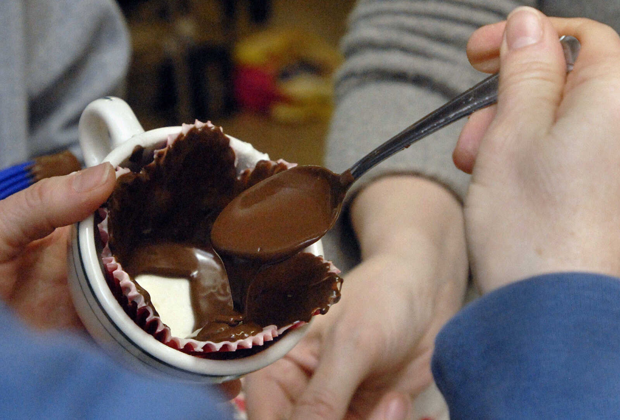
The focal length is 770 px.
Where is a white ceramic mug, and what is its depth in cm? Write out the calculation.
Pixel: (90, 280)
Edge pixels: (93, 102), (185, 380)
Span in the image = √((185 - 93)² + (380 - 102)²) = 293 px
True span ≈ 9.9 cm
Distance from the camera = focal length × true span / span in the image = 770 × 9.9 / 293 = 26.0 cm
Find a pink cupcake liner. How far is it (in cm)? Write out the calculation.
Pixel: (138, 300)
Edge pixels: (160, 341), (235, 144)
Span in the image = √((235 - 160)² + (341 - 144)²) = 211 px
True span ≈ 7.1 cm
Distance from the camera = focal length × true span / span in the image = 770 × 7.1 / 211 = 25.9 cm
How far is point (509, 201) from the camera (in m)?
0.268
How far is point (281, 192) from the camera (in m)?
0.290
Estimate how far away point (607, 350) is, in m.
0.244
